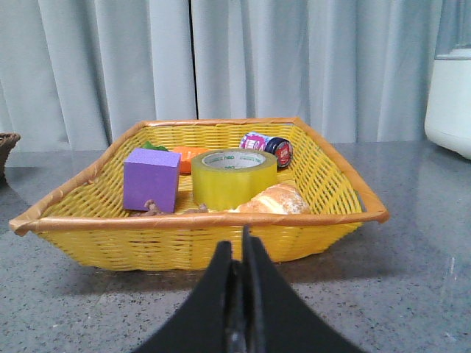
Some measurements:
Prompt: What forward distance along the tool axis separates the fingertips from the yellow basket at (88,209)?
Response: About 23.2 centimetres

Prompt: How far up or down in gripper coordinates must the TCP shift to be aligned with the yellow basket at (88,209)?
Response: 9.9 centimetres down

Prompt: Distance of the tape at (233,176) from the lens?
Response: About 41.2 centimetres

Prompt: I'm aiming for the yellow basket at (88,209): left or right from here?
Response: Left

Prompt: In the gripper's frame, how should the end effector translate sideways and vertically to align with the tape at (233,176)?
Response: 0.5 centimetres to the left, 8.3 centimetres down

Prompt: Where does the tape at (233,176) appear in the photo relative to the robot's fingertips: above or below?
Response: Above

